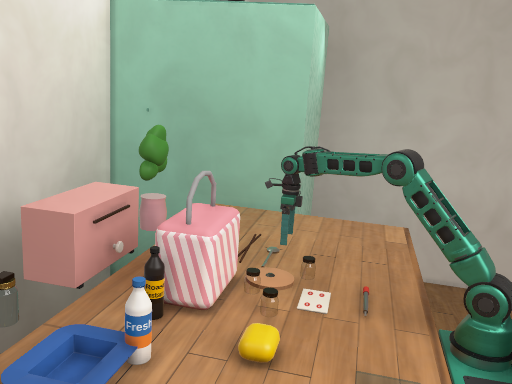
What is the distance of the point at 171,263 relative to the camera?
4.784 feet

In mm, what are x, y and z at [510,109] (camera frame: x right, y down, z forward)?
(1914, -620, 3559)

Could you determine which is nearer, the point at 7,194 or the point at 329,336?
the point at 329,336

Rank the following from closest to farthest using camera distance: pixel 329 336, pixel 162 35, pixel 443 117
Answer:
pixel 329 336, pixel 162 35, pixel 443 117

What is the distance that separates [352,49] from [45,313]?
285.2 centimetres

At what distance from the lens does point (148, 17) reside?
8.932ft

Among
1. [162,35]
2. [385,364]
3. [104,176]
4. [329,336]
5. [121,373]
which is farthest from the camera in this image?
[104,176]

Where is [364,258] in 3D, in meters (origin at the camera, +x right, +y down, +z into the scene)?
(0.472, 0.289, 2.061)

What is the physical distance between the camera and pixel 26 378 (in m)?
1.024

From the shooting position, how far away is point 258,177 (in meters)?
2.766

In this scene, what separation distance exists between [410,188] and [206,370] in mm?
789

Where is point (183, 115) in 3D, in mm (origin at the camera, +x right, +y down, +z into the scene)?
(-428, -452, 2794)

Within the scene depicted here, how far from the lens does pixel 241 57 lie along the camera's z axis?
264.7cm

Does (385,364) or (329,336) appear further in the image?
(329,336)

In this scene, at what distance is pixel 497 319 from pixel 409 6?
2.895 meters

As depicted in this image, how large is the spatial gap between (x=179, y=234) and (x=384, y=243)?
1.208m

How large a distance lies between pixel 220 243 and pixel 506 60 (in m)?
3.032

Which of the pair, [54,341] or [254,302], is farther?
[254,302]

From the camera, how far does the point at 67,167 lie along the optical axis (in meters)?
2.543

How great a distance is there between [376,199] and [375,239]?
5.416 feet

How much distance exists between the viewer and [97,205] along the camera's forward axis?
5.440 feet

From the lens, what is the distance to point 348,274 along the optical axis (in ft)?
6.136

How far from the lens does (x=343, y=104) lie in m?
3.831
